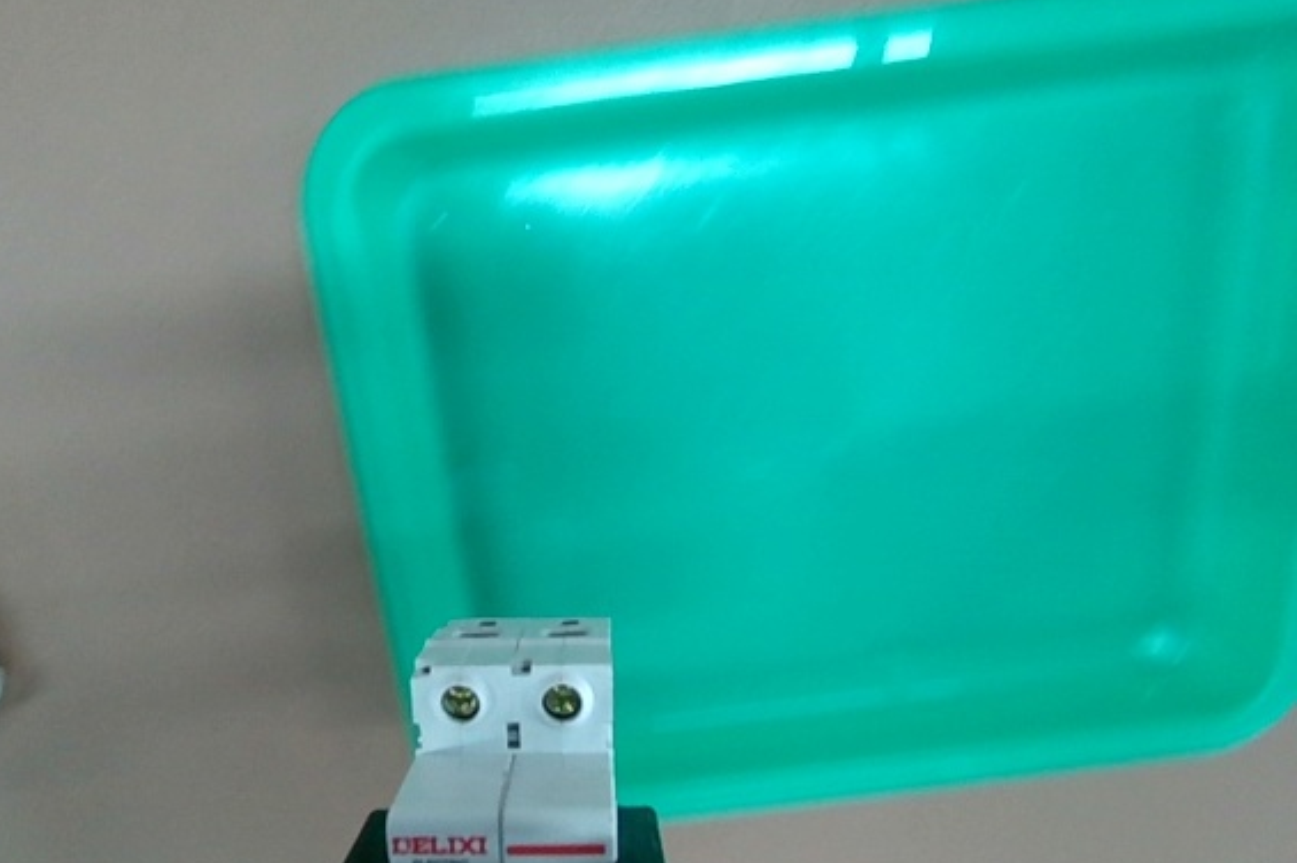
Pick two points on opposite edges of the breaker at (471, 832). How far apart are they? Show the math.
Real span ≈ 3.6 cm
Edges: (389, 835), (616, 828)
Apparent span = √((616 − 389)² + (835 − 828)²) = 227 px
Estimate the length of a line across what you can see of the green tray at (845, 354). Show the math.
Real span ≈ 26.3 cm
Edges: (791, 29), (886, 790)
Apparent span = √((886 − 791)² + (790 − 29)²) = 767 px
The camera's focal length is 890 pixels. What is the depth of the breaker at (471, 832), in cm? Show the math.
Distance from the camera = focal length × real span / apparent span = 890 × 3.6 / 227 = 14.1 cm
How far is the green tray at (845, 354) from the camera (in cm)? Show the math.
Distance from the camera = focal length × real span / apparent span = 890 × 26.3 / 767 = 30.5 cm
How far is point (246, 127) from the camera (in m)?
0.279
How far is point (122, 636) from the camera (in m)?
0.336
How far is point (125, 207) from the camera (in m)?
0.286
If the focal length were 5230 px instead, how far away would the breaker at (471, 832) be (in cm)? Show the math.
Distance from the camera = focal length × real span / apparent span = 5230 × 3.6 / 227 = 82.9 cm
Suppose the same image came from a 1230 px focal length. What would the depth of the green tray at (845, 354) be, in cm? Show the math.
Distance from the camera = focal length × real span / apparent span = 1230 × 26.3 / 767 = 42.2 cm
